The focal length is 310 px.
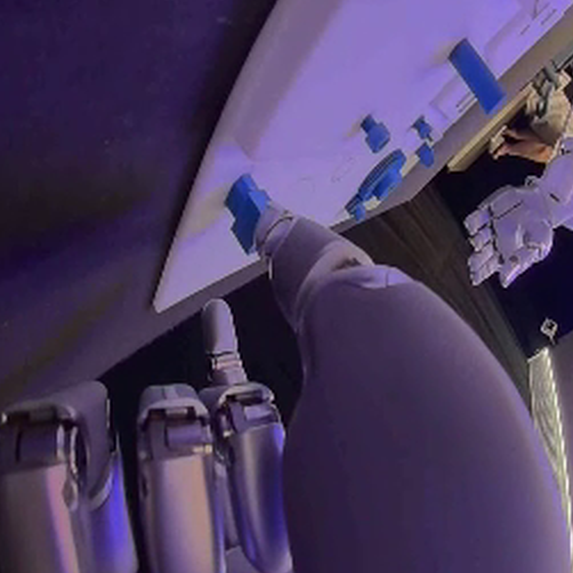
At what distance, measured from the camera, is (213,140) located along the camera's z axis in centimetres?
11.8

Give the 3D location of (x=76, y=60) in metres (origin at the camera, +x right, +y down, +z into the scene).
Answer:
(-0.050, -0.045, 0.059)

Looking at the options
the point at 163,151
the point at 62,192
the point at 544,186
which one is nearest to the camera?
the point at 62,192

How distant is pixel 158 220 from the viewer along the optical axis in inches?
5.27

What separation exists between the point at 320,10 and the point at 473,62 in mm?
117

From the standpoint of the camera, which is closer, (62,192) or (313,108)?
(62,192)

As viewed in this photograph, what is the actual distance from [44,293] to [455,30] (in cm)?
21.2

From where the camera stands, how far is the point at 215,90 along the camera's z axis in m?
0.102

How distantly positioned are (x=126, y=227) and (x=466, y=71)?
187 millimetres

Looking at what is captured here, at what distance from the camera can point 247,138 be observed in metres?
0.111

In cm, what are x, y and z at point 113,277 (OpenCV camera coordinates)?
(-8.3, -0.6, 13.6)

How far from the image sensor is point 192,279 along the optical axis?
0.207m

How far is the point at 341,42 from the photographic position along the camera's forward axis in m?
0.093

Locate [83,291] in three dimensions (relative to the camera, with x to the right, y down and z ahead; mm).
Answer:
(-92, -2, 124)

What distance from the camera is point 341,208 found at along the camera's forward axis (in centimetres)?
33.2

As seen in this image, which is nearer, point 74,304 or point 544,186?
point 74,304

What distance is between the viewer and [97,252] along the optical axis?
0.377 ft

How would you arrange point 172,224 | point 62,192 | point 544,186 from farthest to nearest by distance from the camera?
point 544,186 → point 172,224 → point 62,192

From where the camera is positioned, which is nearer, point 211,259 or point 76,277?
point 76,277

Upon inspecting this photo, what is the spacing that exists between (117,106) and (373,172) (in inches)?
10.31

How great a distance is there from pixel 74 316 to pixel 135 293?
4.0 cm

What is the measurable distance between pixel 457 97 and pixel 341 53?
23.1cm

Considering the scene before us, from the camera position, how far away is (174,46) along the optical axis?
78 millimetres
